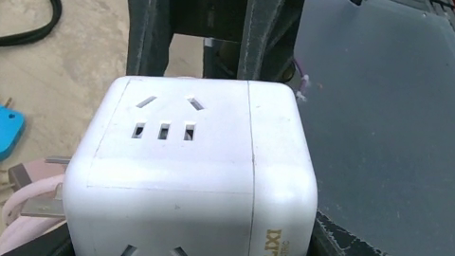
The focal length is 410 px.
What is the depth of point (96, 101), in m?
0.464
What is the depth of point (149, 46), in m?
0.154
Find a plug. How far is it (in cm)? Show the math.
Location: (191, 190)
Opposite edges: (62, 196), (316, 207)
Apparent span = sqrt((316 - 62)^2 + (207 - 196)^2) = 254 px
Actual span: about 5.7 cm
Depth = focal length * actual span / apparent span = 410 * 5.7 / 254 = 9.2 cm
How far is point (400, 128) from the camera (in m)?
0.615
